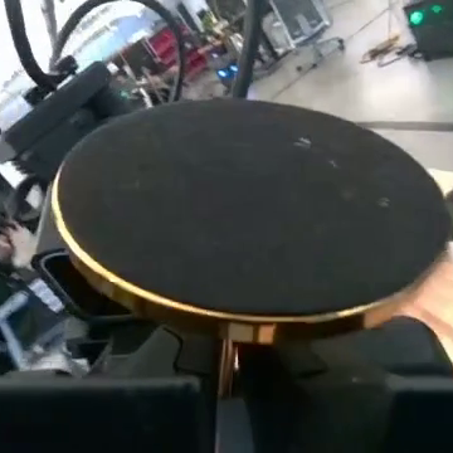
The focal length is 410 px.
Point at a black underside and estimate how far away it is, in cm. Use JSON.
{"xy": [248, 214], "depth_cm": 7.2}
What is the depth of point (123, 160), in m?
0.082
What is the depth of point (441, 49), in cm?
324.1
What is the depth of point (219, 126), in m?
0.091
